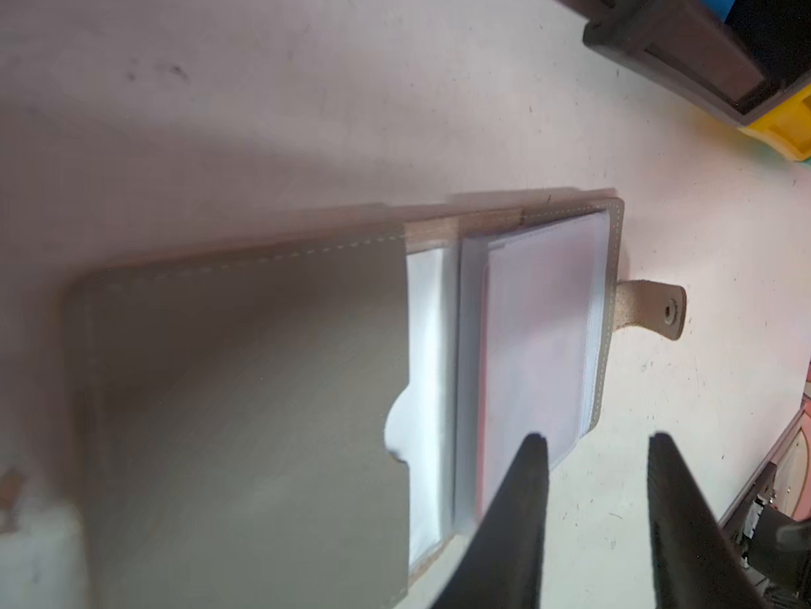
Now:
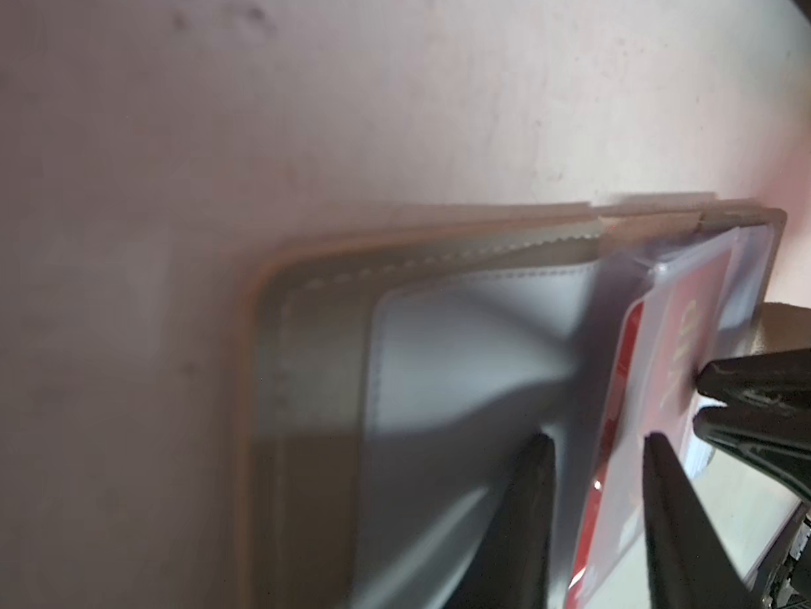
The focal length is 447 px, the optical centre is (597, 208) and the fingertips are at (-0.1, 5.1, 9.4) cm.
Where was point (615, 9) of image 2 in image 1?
[439, 50]
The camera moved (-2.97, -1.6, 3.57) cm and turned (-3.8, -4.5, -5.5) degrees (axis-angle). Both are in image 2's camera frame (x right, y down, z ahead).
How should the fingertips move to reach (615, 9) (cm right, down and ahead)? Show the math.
Same point in image 1: (439, 50)
Lens distortion: small
Corrected for the turn = (439, 50) rotated by (3.8, 4.5, 5.5) degrees = (491, 7)
Shift in x = 491 - 615 = -124 px
Pixels from centre = 491 - 597 = -106 px
Depth = (focal length × move right - pixels from centre × move ahead) / shift = (447 × (-2.97) - (-106) × 3.57) / (-124) = (-1327.59 - (-378.42)) / (-124) = -949.17 / (-124) = 7.7 cm
Right of the camera ≈ 0.3 cm
Down from the camera ≈ -3.2 cm
Offset = (right, down, depth) - fingertips = (0.3, -3.2, 7.7) - (-0.1, 5.1, 9.4) = (0.4, -8.3, -1.7) cm
If I closed now, would that point be between the fingertips? no
